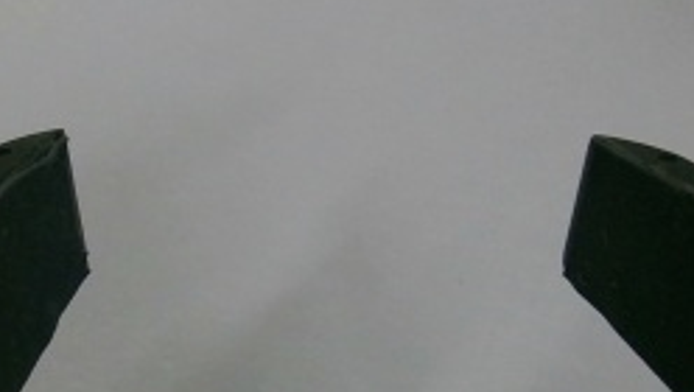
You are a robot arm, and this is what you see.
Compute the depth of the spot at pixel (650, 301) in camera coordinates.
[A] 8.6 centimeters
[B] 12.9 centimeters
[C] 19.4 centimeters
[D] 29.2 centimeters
[A]

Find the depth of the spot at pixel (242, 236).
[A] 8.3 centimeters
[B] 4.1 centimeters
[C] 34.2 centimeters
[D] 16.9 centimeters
[D]

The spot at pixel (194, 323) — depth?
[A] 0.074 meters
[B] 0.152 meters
[B]

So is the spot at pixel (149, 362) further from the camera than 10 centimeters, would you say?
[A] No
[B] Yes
[B]

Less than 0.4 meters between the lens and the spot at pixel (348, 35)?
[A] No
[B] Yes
[B]

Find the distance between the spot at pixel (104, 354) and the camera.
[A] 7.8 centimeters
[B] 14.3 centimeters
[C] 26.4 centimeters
[B]

